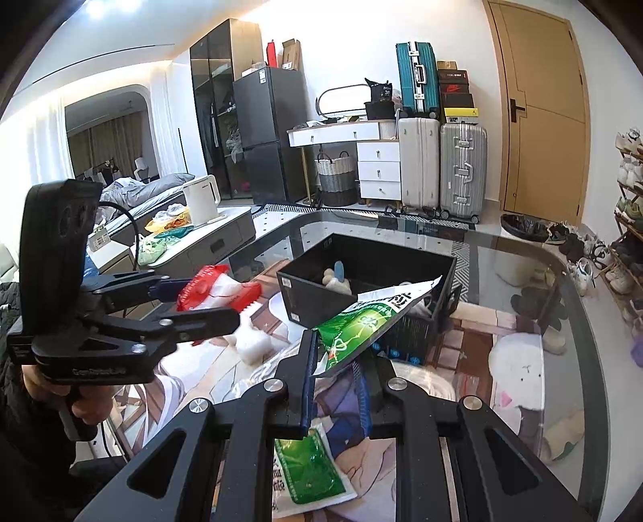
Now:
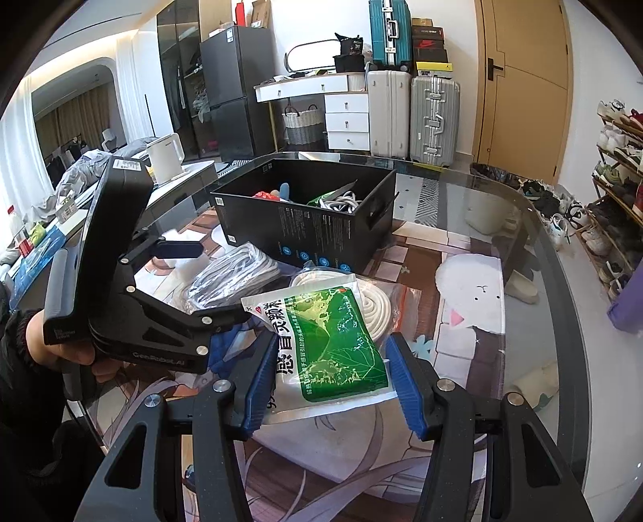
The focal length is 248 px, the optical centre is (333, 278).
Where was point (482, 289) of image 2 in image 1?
[526, 369]
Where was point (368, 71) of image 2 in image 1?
[398, 119]
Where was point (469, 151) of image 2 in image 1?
[496, 197]
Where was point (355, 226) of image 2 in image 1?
[432, 328]
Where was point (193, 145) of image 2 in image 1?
[225, 184]
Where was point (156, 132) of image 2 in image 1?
[189, 167]
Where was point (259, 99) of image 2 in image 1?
[292, 144]
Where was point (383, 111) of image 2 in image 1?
[414, 160]
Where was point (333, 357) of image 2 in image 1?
hidden
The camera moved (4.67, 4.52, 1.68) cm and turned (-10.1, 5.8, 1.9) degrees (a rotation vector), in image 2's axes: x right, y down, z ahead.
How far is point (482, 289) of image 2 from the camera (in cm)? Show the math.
Match in image 1: (526, 369)
Lens distortion: too large to triangulate
Depth ≈ 21.6 cm
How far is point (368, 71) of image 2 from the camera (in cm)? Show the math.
Match in image 1: (398, 119)
Lens distortion: too large to triangulate
Depth ≈ 129.0 cm
